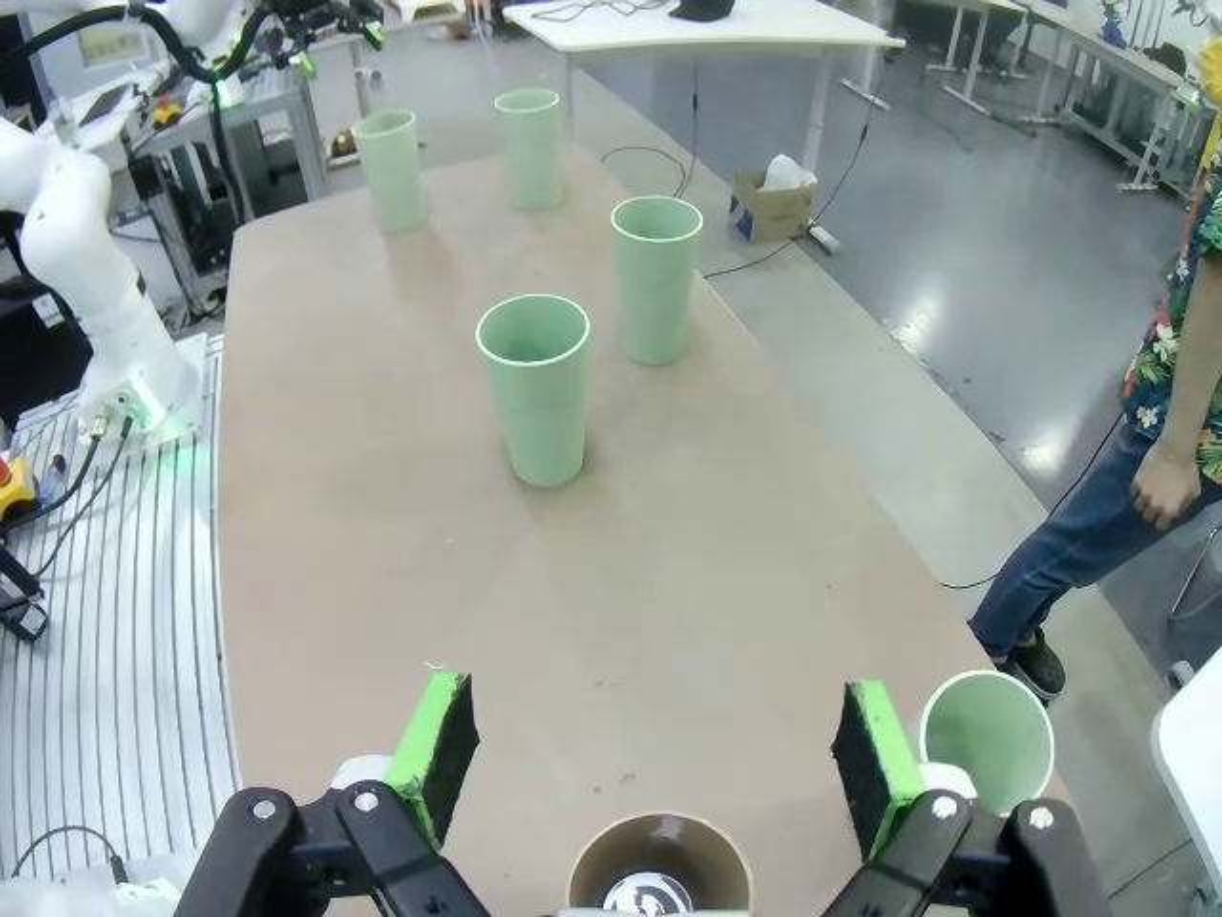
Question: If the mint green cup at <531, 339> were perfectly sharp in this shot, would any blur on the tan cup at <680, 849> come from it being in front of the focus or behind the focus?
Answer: in front of the focus

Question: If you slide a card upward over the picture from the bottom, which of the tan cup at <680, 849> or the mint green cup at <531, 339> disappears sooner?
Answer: the tan cup

